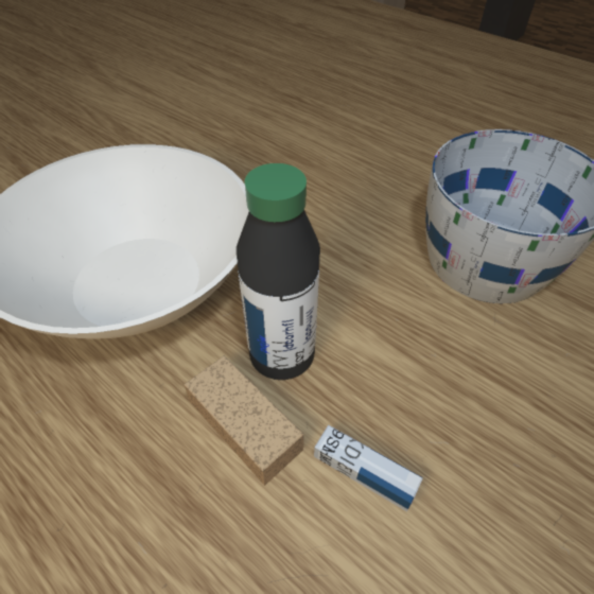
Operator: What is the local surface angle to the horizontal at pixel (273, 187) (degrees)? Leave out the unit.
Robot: 0
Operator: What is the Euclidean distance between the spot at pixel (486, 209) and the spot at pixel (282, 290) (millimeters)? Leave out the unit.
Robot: 254
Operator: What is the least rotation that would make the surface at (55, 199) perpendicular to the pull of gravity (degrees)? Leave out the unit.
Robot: 55
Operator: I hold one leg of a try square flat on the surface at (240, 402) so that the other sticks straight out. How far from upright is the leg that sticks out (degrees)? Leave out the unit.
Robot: 0
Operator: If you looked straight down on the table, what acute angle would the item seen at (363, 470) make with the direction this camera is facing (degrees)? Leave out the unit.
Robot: 59
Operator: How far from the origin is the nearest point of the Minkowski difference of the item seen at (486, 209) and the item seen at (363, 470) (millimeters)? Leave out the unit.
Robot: 150
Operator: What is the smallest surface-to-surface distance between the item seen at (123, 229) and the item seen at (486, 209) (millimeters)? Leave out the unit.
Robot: 129
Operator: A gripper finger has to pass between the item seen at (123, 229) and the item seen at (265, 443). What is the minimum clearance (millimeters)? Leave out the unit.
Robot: 37
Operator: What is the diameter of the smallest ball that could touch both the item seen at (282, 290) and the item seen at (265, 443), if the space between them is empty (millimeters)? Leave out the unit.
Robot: 16
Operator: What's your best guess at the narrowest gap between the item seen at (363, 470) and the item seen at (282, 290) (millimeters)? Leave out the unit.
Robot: 46
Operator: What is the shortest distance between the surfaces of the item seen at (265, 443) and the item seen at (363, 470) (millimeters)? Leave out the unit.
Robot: 8
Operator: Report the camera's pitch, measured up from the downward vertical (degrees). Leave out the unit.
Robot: 41
